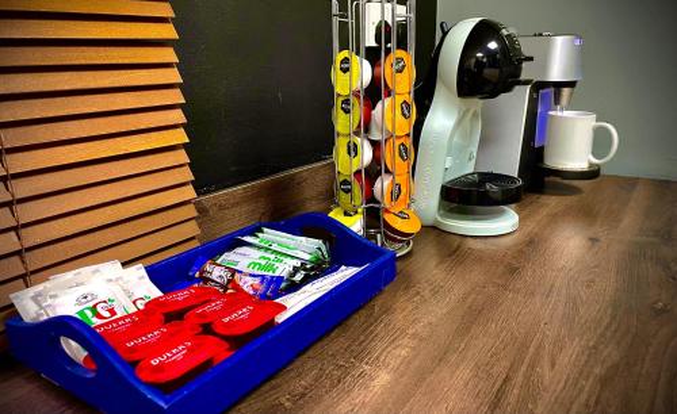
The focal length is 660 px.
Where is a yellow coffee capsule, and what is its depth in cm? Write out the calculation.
Position in the image: (400, 72)
Opposite edges: (398, 49), (401, 92)
Span in pixels = √((401 - 398)² + (92 - 49)²) = 43 px
Physical span ≈ 4.8 cm
Depth = focal length · physical span / span in pixels = 660 · 4.8 / 43 = 73.7 cm
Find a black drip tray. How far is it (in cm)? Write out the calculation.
Position in the image: (482, 190)
Opposite edges: (442, 191), (521, 187)
Span in pixels = √((521 - 442)² + (191 - 187)²) = 79 px
Physical span ≈ 10.6 cm
Depth = focal length · physical span / span in pixels = 660 · 10.6 / 79 = 88.6 cm
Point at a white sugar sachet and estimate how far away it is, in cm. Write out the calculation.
Position in the image: (313, 291)
Opposite edges: (275, 318), (363, 267)
Span in pixels = √((363 - 275)² + (318 - 267)²) = 102 px
Physical span ≈ 10.1 cm
Depth = focal length · physical span / span in pixels = 660 · 10.1 / 102 = 65.4 cm
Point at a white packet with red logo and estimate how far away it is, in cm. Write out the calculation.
Position in the image: (87, 309)
Opposite edges: (49, 315), (123, 294)
Span in pixels = √((123 - 49)² + (315 - 294)²) = 77 px
Physical span ≈ 6.9 cm
Depth = focal length · physical span / span in pixels = 660 · 6.9 / 77 = 59.1 cm
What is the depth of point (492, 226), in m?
0.879
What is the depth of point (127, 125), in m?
0.657
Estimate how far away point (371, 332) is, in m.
0.633
